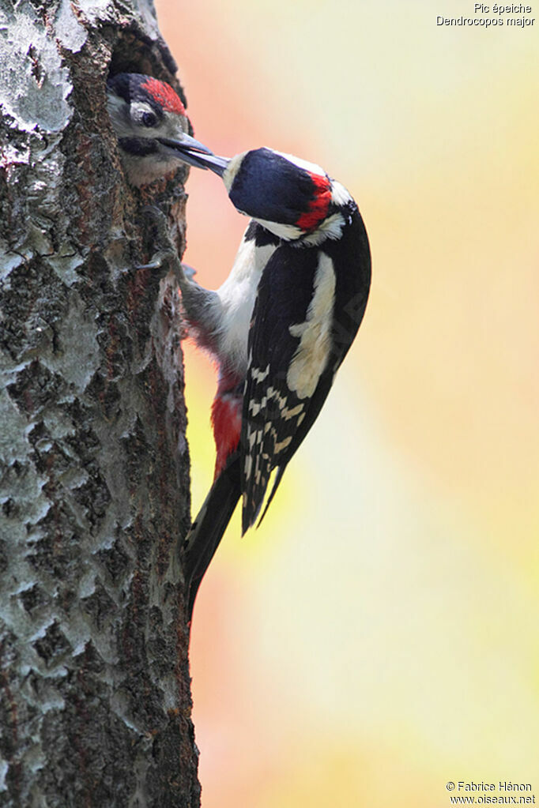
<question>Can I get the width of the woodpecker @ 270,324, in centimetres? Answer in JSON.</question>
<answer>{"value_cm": 7.1}</answer>
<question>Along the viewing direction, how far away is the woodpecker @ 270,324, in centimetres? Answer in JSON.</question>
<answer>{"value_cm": 49.8}</answer>
